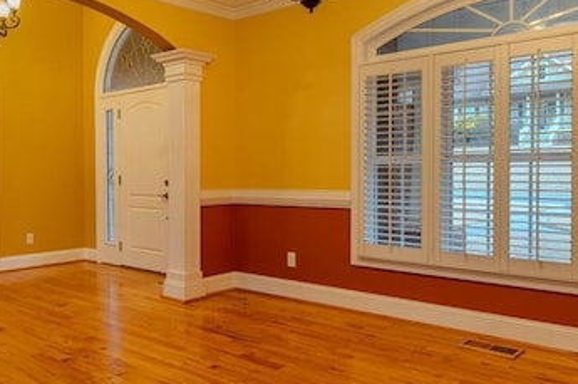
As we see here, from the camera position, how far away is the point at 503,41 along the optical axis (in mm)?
3784

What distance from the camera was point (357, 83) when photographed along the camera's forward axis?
4417mm

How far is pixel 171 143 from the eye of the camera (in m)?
4.78

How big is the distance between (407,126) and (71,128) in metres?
4.22

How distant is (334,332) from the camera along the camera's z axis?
395 cm

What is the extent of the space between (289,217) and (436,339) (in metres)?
1.64

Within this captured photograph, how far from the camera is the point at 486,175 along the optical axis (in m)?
3.89

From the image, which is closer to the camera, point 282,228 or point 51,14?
point 282,228

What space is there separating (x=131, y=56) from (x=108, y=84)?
51 centimetres

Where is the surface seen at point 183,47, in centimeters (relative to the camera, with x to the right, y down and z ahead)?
(-92, -125, 464)

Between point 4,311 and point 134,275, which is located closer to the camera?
point 4,311

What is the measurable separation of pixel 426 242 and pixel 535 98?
120 centimetres

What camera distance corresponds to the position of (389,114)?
14.1 ft

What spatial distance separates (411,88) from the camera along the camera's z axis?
4186 mm

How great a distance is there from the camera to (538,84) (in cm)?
367

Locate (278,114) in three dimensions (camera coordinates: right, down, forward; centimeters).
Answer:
(-10, -69, 493)

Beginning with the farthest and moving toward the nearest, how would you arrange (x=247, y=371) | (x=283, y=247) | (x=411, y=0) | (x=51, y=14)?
(x=51, y=14)
(x=283, y=247)
(x=411, y=0)
(x=247, y=371)

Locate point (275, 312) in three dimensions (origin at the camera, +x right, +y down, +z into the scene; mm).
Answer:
(-122, 961, 4444)

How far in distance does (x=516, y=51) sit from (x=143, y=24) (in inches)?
107

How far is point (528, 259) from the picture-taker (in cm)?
377

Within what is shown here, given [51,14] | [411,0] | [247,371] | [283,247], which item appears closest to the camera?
[247,371]

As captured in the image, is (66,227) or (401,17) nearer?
(401,17)

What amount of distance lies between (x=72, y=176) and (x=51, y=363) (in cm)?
375
